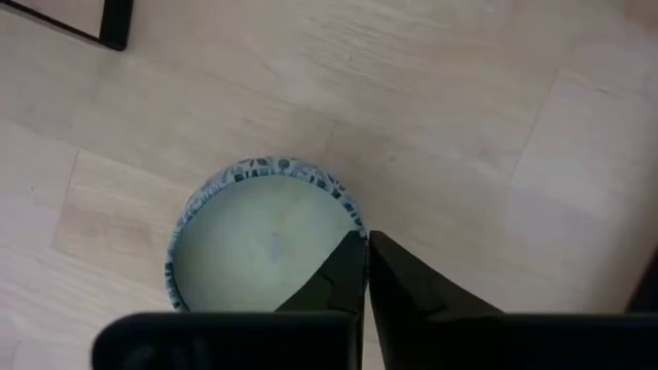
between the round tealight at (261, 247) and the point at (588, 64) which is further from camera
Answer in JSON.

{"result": "point at (588, 64)"}

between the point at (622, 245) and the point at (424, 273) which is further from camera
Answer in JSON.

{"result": "point at (622, 245)"}

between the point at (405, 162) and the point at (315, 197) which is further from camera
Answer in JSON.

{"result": "point at (405, 162)"}

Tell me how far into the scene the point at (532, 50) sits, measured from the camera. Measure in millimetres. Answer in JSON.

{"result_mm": 122}

